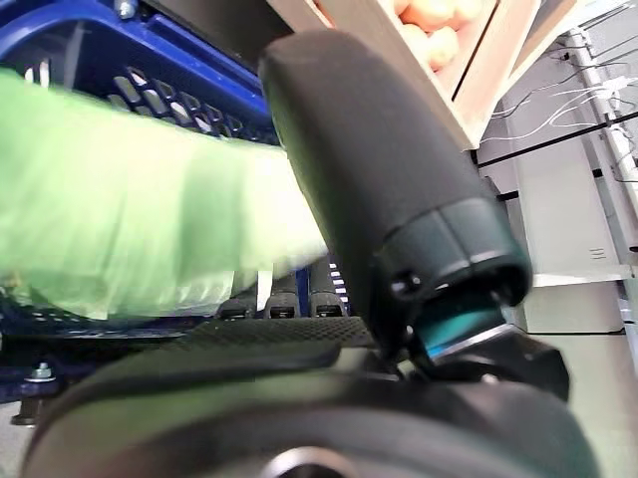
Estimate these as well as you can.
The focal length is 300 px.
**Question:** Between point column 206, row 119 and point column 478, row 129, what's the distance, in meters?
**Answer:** ~0.344 m

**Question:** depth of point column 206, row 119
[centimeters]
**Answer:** ~36.5 cm

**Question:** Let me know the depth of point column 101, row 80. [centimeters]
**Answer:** ~29.5 cm

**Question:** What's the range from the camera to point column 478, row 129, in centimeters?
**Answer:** ~39.5 cm

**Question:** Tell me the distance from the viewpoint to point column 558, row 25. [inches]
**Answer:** ~16.6 in

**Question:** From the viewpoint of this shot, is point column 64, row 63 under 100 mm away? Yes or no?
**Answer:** No

